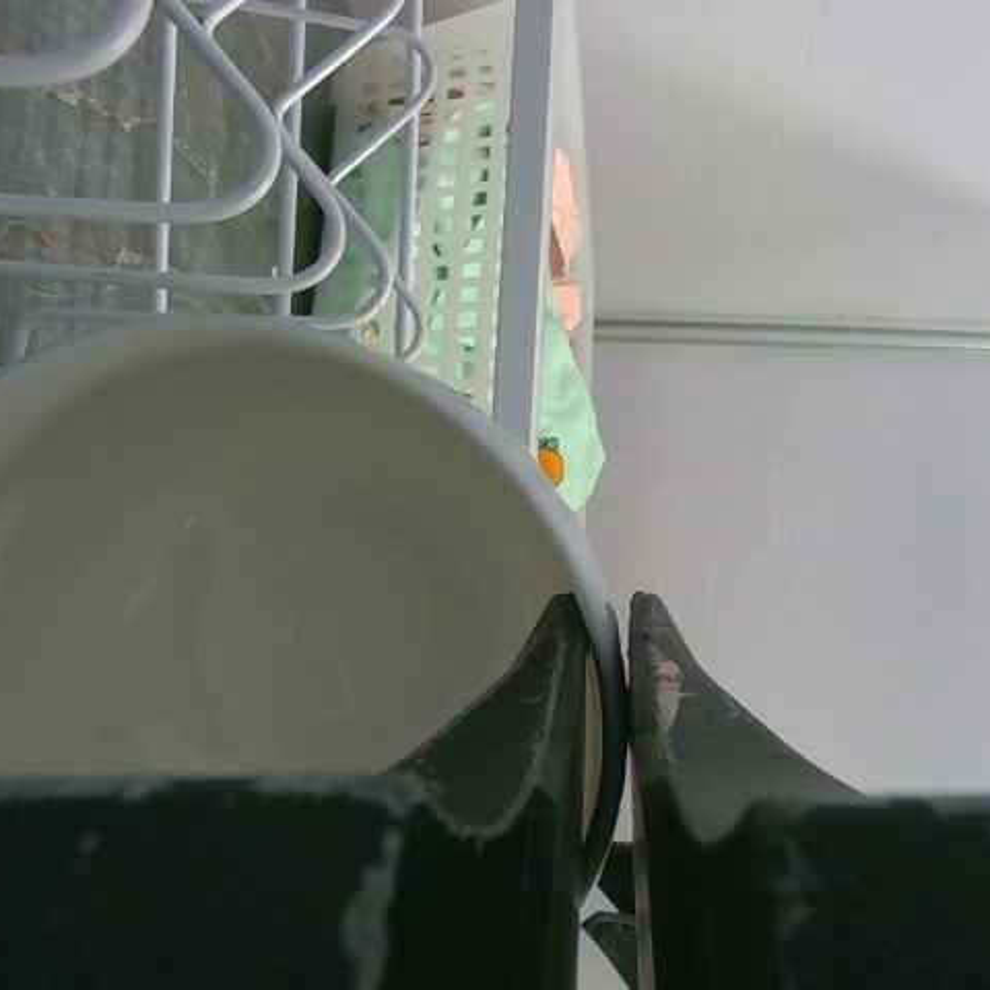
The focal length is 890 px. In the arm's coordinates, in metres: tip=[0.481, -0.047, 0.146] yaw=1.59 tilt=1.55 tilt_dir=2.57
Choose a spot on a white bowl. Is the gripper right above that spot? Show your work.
White bowl: pixel (221, 551)
Where the gripper would land: (62, 611)
Gap right in the image ~ 0.008 m
Gap up in the image ~ 0.010 m
Image right, in the arm's axes = (cos(yaw), sin(yaw)) = (cos(1.59), sin(1.59)) = (-0.019, 1.000)
Image up, in the arm's axes = (-sin(yaw), cos(yaw)) = (-1.000, -0.019)
Move = gap right * image right + gap up * image up = 0.008 * (-0.019, 1.000) + 0.010 * (-1.000, -0.019) = (-0.010, 0.008) m
New position = tip + move = (0.481, -0.047) + (-0.010, 0.008) = (0.471, -0.039) m
Length of the move = sqrt((-0.010)**2 + 0.008**2) = 0.013 m
Lined up (within 0.02 m)? 0.013 < 0.02, so yes
